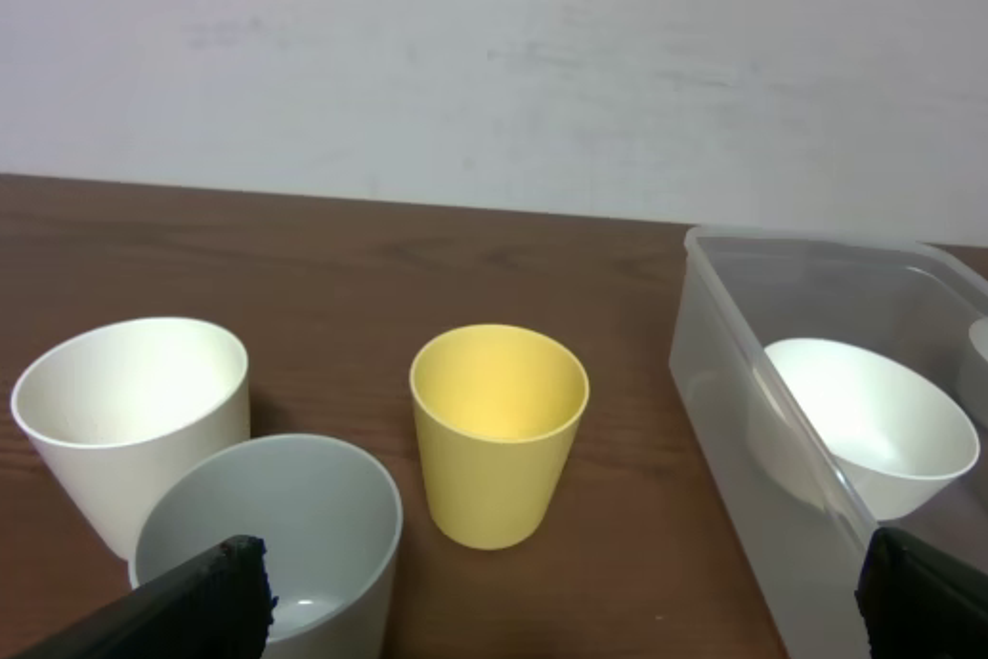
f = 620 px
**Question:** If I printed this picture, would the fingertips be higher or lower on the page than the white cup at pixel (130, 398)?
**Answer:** Lower

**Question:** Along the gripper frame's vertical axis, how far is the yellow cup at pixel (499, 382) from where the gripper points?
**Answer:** 77 mm down

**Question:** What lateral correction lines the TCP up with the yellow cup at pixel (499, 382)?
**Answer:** 26 mm left

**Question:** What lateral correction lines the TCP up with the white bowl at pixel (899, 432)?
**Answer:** 202 mm right

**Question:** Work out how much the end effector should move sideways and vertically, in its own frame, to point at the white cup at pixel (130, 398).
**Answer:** 182 mm left, 65 mm down

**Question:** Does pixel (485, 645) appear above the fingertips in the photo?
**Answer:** No

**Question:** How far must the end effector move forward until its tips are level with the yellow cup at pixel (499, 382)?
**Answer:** About 192 mm

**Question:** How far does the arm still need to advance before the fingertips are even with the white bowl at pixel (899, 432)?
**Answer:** About 231 mm

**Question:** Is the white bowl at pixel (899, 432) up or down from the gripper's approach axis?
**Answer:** Down

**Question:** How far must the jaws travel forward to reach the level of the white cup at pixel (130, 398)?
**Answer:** About 157 mm

